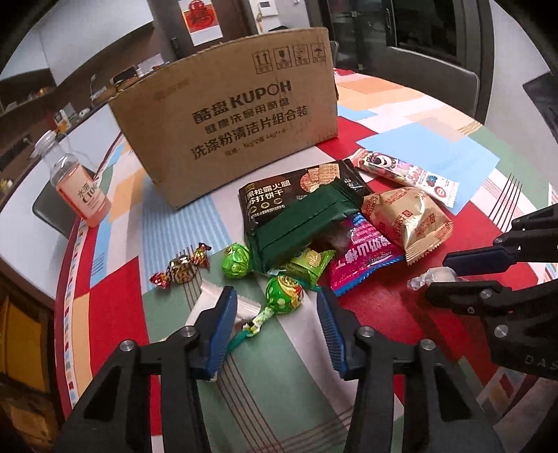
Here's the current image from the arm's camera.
Of the point at [449, 263] and the point at [122, 132], the shallower in depth is the point at [449, 263].
The z-distance from the camera to the point at [277, 278] is 13 cm.
Looking through the camera, the point at [319, 331] is about 13 cm away.
The estimated distance from the point at [316, 97] to the point at [122, 132] is 20 cm.
